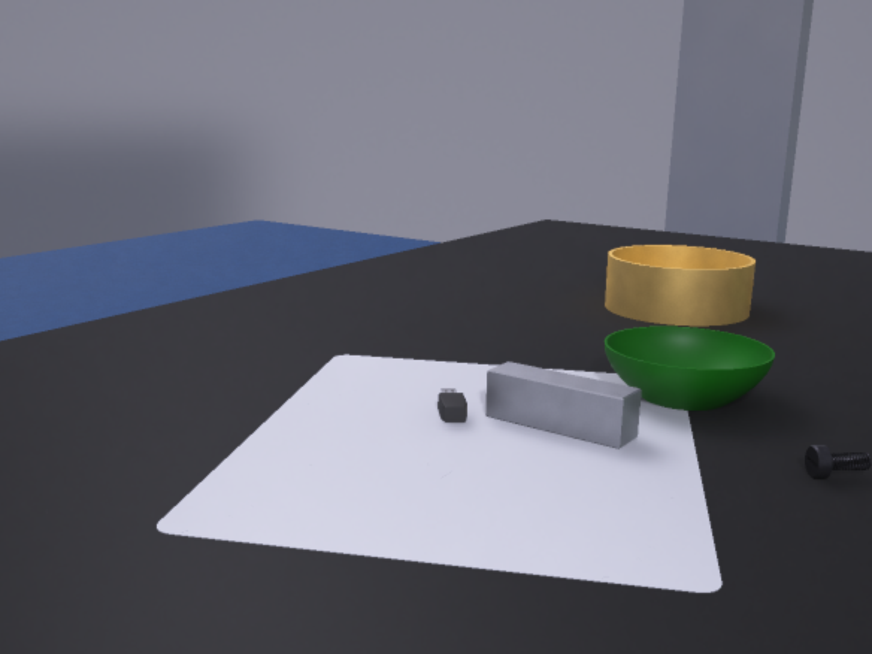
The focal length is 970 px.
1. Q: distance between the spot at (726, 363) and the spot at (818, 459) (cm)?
14
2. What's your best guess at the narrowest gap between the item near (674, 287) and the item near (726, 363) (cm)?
13
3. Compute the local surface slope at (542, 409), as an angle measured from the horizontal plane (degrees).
90
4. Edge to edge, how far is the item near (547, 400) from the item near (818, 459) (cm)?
8
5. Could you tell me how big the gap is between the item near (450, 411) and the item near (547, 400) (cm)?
1
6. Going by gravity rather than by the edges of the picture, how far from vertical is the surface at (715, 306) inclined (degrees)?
0
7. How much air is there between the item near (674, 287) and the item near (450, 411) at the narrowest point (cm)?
25
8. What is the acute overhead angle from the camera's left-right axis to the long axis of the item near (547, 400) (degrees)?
35
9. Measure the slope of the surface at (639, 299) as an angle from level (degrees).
90
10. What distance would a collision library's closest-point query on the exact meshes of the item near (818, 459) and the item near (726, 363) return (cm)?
7
